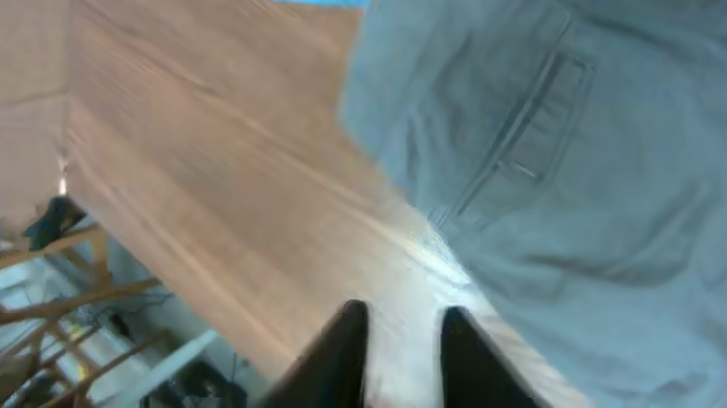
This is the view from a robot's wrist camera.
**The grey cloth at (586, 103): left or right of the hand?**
right

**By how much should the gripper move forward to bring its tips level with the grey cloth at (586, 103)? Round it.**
approx. 17 centimeters

